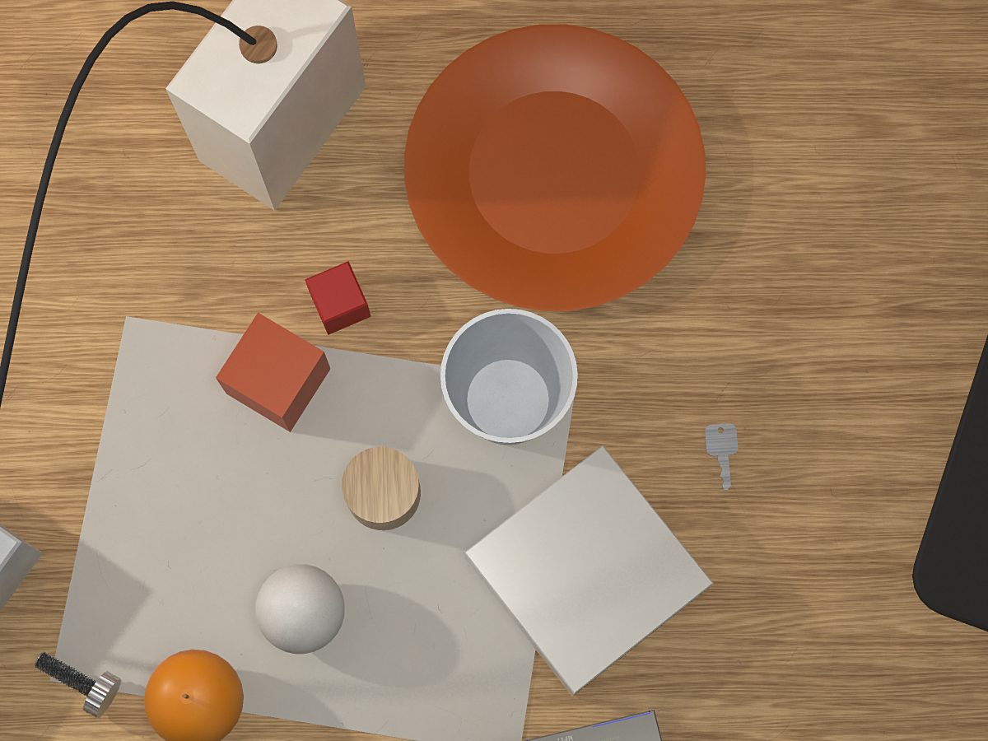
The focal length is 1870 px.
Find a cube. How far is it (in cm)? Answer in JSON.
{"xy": [273, 372], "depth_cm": 120.4}
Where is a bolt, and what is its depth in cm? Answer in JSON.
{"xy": [82, 683], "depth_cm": 119.2}
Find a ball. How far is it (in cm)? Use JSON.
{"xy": [300, 608], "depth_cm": 116.5}
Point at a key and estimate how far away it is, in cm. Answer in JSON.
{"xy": [722, 448], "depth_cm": 124.3}
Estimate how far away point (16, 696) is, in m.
1.210
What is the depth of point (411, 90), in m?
1.301
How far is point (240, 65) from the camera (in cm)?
115.6
